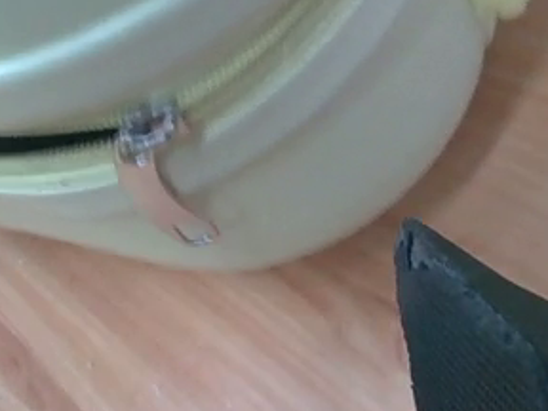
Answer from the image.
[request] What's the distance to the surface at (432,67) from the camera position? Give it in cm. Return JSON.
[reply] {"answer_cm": 21.7}
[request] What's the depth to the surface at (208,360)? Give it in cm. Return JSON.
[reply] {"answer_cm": 28.5}
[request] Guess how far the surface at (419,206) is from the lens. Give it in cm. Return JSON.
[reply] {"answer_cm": 27.4}
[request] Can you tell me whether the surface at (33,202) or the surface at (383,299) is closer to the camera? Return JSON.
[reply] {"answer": "surface at (33,202)"}
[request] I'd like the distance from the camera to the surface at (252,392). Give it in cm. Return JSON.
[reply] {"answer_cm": 27.3}
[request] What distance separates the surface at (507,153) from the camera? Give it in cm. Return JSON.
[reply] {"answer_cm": 26.9}
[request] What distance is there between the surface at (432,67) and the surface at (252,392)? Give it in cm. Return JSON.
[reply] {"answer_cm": 12.2}
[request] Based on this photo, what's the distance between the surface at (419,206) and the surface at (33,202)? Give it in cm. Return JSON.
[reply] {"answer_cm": 13.0}
